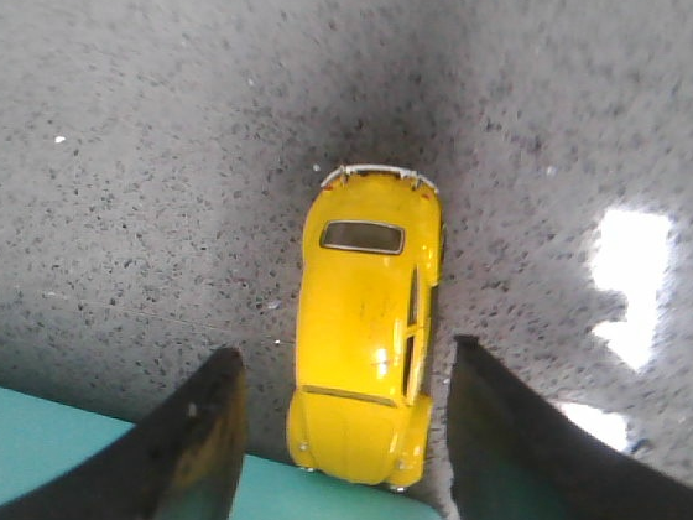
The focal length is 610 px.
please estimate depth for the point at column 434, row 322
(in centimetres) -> Approximately 20.9 centimetres
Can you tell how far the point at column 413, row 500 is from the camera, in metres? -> Approximately 0.208 metres
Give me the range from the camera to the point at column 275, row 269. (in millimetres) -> Approximately 222 millimetres
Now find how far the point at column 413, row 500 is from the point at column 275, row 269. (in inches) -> Approximately 3.6 inches
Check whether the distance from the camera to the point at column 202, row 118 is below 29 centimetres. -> Yes
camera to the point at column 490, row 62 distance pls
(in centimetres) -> Approximately 19.7 centimetres
